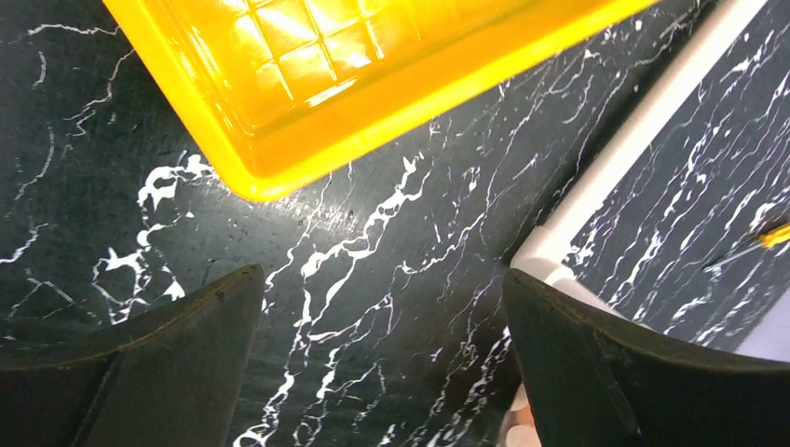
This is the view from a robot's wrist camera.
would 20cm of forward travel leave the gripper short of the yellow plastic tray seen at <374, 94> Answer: no
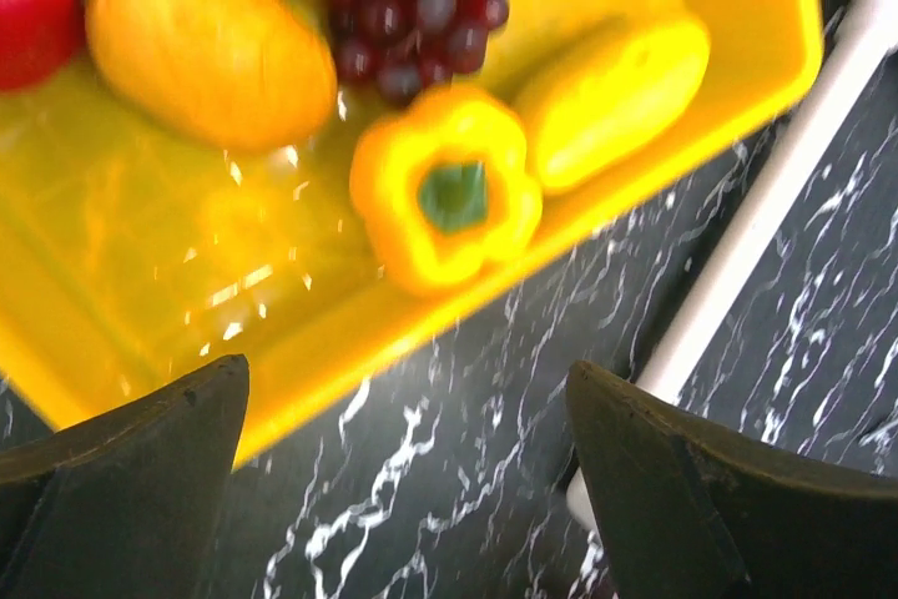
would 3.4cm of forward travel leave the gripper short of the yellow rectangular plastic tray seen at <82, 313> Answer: yes
